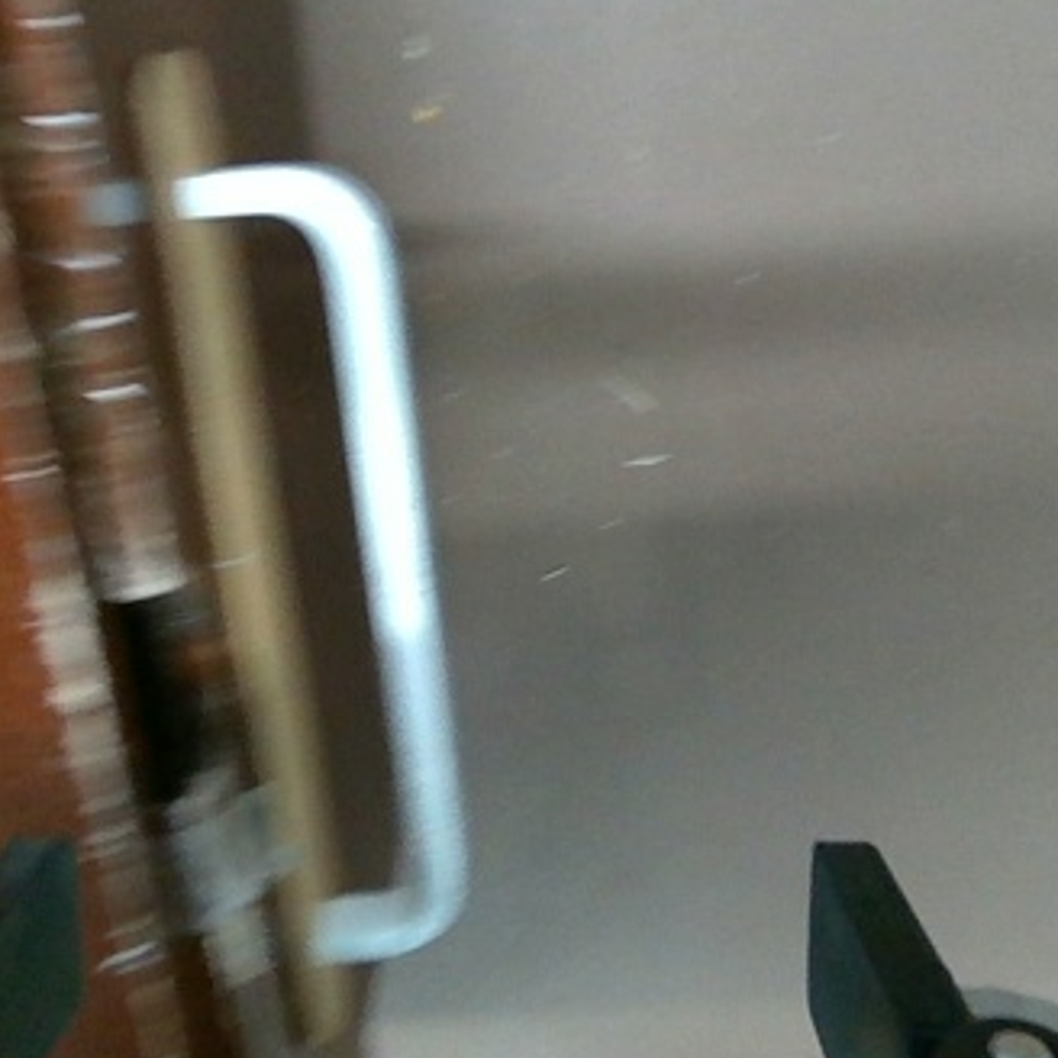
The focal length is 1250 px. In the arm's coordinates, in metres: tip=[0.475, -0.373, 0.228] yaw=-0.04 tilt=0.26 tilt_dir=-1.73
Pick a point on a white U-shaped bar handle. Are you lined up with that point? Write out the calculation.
White U-shaped bar handle: at (388, 569)
Going straight down, the gripper lands at: (508, 363)
Error right in the picture ≈ -0.016 m
Error up in the picture ≈ 0.008 m, ignoring height (the point only appears below the landing spot because of the viewpoint)
Picture right, in the arm's axes = (cos(yaw), sin(yaw)) = (cos(-0.04), sin(-0.04)) = (0.999, -0.040)
Picture up, in the arm's axes = (-sin(yaw), cos(yaw)) = (0.040, 0.999)
Move = error right · picture right + error up · picture up = -0.016 · (0.999, -0.040) + 0.008 · (0.040, 0.999) = (-0.016, 0.009) m
Goal = tip + move = (0.475, -0.373) + (-0.016, 0.009) = (0.459, -0.364) m
Distance to move = √((-0.016)² + 0.009²) = 0.018 m
Lined up (within 0.02 m)? 0.018 < 0.02, so yes
